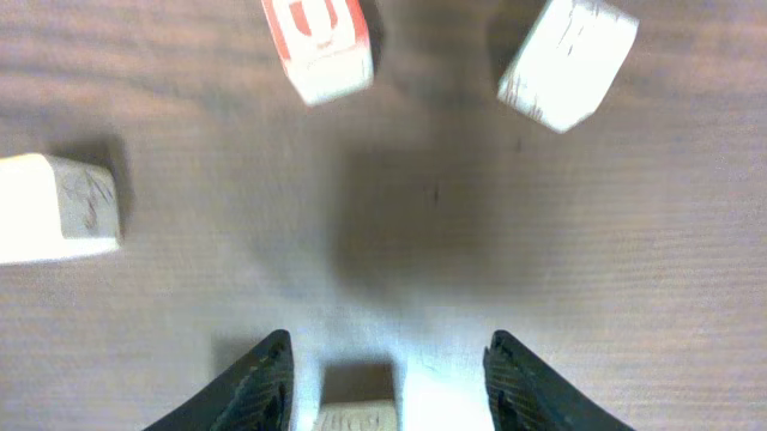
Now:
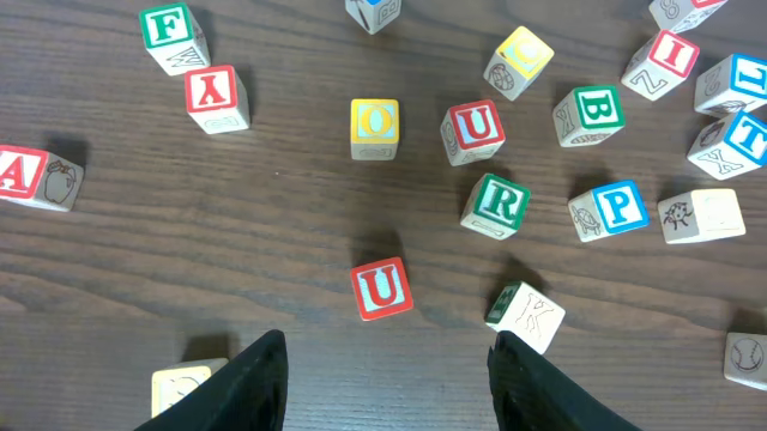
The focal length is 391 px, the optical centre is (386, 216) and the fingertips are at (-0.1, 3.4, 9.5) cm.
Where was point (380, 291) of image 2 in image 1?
[313, 27]
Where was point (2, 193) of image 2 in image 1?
out of view
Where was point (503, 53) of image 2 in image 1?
out of view
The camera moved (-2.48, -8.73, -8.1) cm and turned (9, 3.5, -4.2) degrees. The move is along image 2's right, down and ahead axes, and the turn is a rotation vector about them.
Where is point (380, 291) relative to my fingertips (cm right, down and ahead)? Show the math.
In image 1: (313, 27)
Lens distortion: small
With the camera's turn undone = (313, 27) rotated by (-9, -3.5, 4.2) degrees = (304, 91)
Shift in y = 91 − 291 = -200 px
Pixels from centre = 91 − 216 = -125 px
Depth = (focal length × move down − pixels from centre × move ahead) ÷ shift = (391 × (-8.73) − (-125) × (-8.1)) ÷ (-200) = (-3413.43 − 1012.5) ÷ (-200) = -4425.93 ÷ (-200) = 22.1 cm
Right of the camera = (x − centre x) × depth ÷ focal length = (380 − 386) × 22.1 ÷ 391 = -0.3 cm
Down from the camera = (y − centre y) × depth ÷ focal length = (291 − 216) × 22.1 ÷ 391 = 4.2 cm
From the fingertips = (right, down, depth) − fingertips = (-0.3, 4.2, 22.1) − (-0.1, 3.4, 9.5) = (-0.2, 0.8, 12.6) cm
Between the fingers? no
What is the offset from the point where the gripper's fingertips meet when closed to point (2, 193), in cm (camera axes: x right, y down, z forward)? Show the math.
In image 1: out of view, so can't triangulate
Estimated depth ≈ 21.8 cm
Right of the camera ≈ -21.7 cm
Down from the camera ≈ -1.3 cm
From the fingertips = (right, down, depth) − fingertips = (-21.7, -1.3, 21.8) − (-0.1, 3.4, 9.5) = (-21.6, -4.7, 12.3) cm
Between the fingers? no
